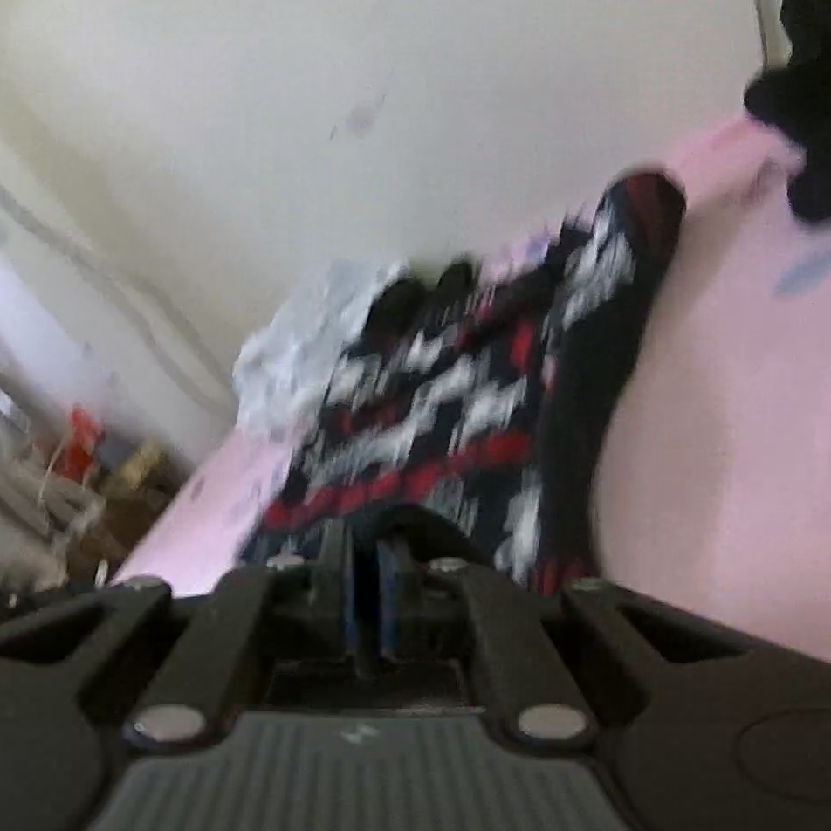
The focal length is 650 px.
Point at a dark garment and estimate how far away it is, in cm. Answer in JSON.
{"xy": [482, 415], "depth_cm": 39.9}
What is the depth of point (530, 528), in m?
0.276
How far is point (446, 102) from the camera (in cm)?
57.8
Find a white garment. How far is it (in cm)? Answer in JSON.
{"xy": [288, 360], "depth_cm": 76.1}
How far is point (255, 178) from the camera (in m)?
0.758
